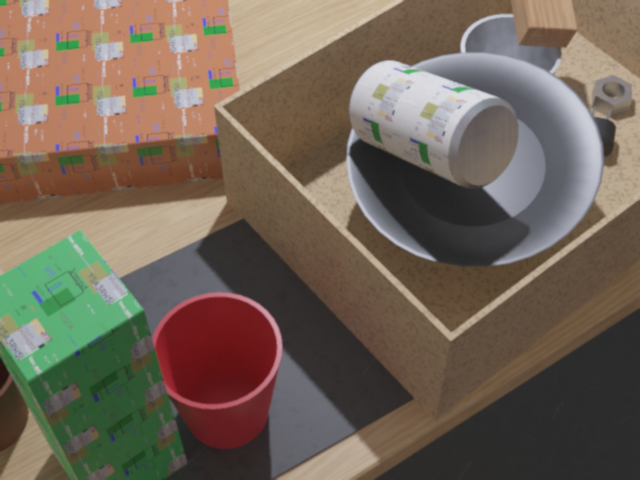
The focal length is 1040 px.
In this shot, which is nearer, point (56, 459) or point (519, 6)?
point (56, 459)

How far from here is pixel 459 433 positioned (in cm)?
175.9

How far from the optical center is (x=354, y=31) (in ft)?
2.712

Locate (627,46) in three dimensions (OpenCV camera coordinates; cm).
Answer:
(27.9, -17.6, 94.1)

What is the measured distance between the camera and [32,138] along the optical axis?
2.762 ft

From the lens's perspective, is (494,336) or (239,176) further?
(239,176)

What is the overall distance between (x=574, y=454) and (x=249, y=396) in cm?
119.6

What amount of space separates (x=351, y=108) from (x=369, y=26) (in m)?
0.089

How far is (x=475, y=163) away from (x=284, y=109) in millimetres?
186

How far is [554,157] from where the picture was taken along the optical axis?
31.67 inches

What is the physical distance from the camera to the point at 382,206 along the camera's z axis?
2.595 feet

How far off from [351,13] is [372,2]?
26mm

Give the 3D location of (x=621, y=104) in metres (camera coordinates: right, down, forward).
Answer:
(0.266, -0.119, 0.913)

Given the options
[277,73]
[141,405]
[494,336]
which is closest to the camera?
[141,405]

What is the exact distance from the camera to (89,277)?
57.7 centimetres

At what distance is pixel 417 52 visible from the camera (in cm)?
91.0

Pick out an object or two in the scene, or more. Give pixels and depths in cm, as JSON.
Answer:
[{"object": "box", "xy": [87, 365], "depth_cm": 56.7}, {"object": "nut", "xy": [615, 90], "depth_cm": 93.4}]

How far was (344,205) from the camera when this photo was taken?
2.855ft
